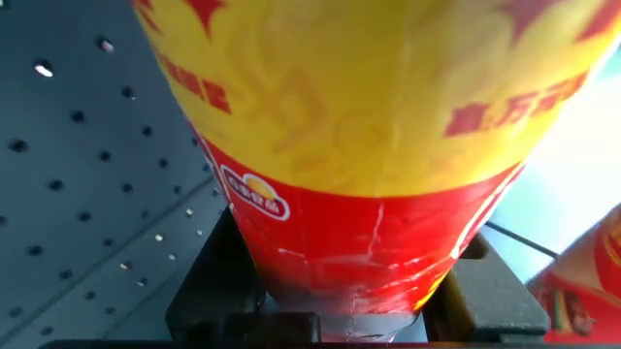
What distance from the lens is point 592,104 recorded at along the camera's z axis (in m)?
0.389

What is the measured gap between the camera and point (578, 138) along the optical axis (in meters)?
0.344

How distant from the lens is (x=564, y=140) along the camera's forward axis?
34.2cm

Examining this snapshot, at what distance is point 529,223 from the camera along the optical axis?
0.871ft

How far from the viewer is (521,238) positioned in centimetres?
25.6

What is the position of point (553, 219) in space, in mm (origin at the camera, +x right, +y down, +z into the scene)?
(207, 34, 267)

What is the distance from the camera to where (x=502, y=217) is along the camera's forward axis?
0.271 m

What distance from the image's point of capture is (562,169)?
1.019ft

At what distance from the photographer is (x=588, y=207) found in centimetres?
27.6

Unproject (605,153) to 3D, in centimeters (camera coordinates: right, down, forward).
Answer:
(30.6, -2.7, 32.5)

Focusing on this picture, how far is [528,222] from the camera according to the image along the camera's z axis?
0.266 meters

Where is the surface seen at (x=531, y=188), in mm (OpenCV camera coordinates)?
(206, 9, 293)
